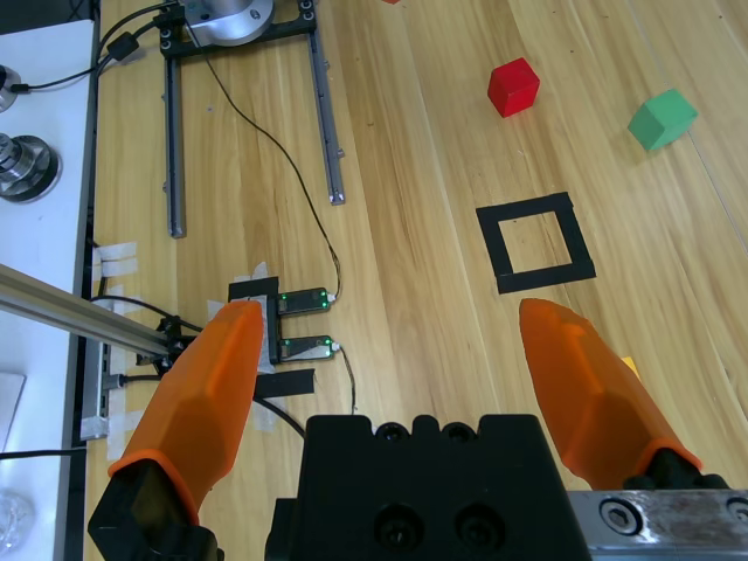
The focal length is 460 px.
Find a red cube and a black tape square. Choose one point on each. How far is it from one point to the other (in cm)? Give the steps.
Red cube: pixel (512, 88), depth ≈ 50.3 cm
Black tape square: pixel (556, 203), depth ≈ 50.1 cm
Offset in the image plane ≈ 13.7 cm
Depth offset = 50.3 - 50.1 = 0.2 cm
Total distance = √(offset in the image plane² + depth offset²) = √(13.7² + 0.2²) = 13.7 cm
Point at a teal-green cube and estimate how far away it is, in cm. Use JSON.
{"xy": [666, 116], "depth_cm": 47.6}
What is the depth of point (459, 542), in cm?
6.3
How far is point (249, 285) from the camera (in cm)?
50.2
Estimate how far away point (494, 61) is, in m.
0.568
